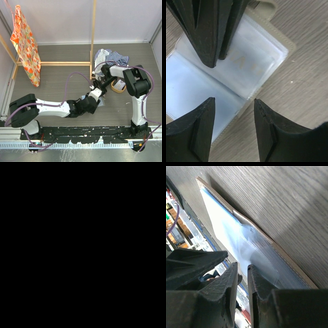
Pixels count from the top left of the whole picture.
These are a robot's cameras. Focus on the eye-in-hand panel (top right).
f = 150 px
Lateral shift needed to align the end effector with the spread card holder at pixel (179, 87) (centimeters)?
About 6 cm to the left.
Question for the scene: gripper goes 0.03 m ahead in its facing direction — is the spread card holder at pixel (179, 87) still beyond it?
no
